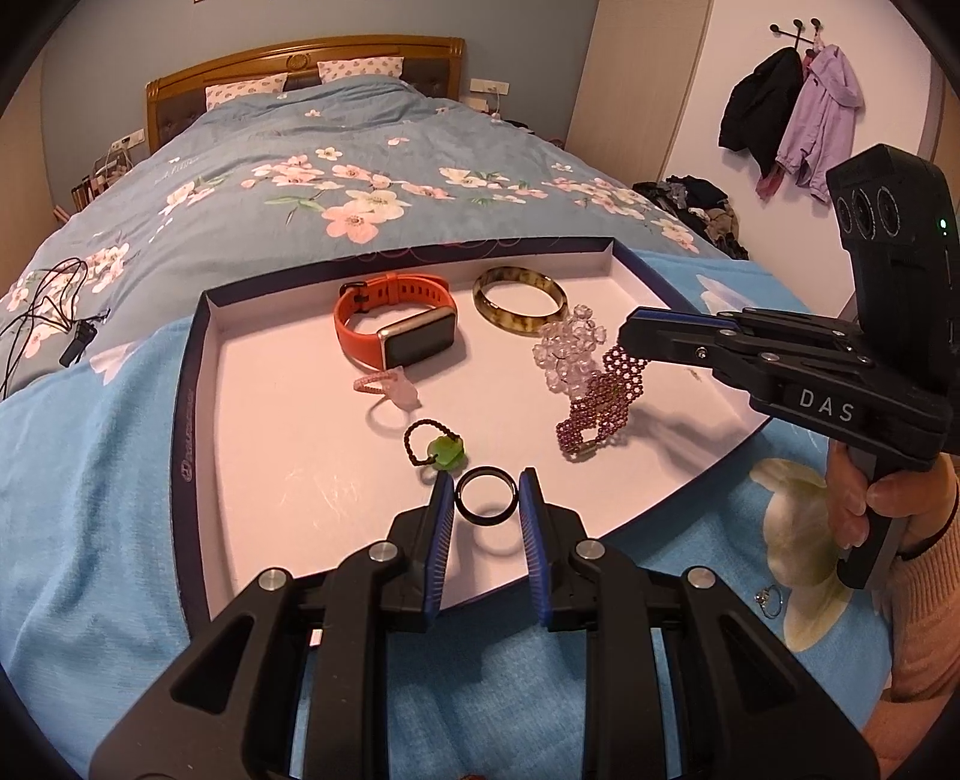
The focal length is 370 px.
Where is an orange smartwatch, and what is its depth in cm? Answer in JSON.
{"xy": [425, 334], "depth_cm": 17.7}
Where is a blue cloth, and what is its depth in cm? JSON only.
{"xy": [488, 692], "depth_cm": 9.5}
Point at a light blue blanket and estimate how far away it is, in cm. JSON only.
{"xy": [731, 526], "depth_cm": 14.9}
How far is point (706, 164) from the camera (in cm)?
131.3
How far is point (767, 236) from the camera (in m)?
1.16
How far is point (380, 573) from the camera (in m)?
0.07
